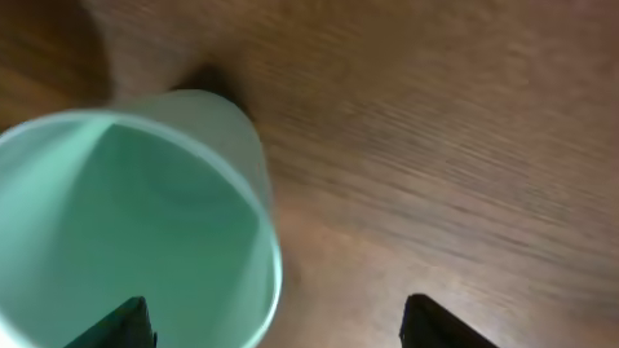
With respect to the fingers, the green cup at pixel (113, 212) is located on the left.
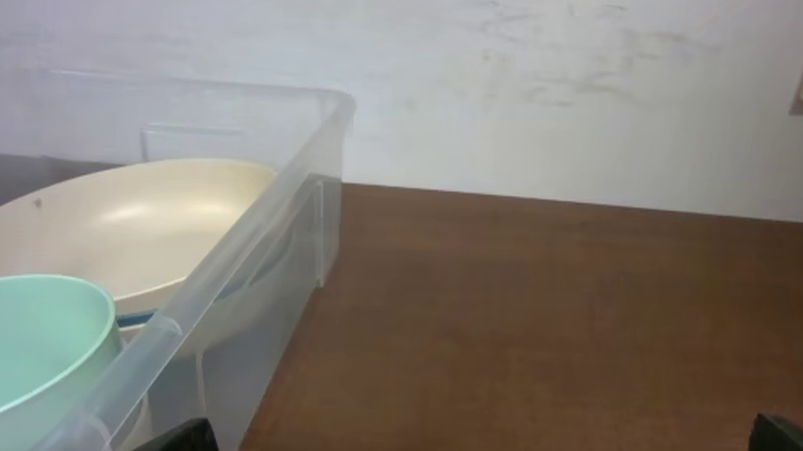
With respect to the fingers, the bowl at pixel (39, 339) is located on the left.
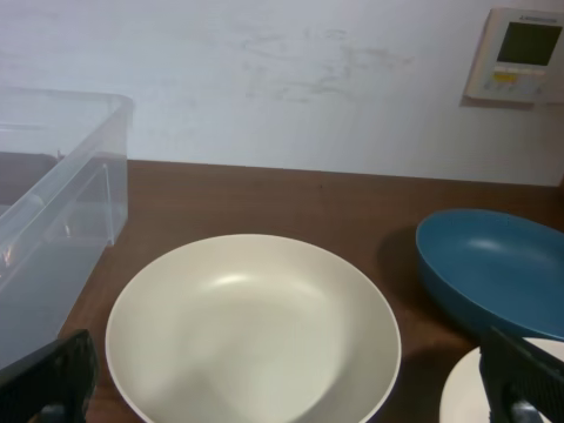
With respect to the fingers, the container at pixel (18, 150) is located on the left.
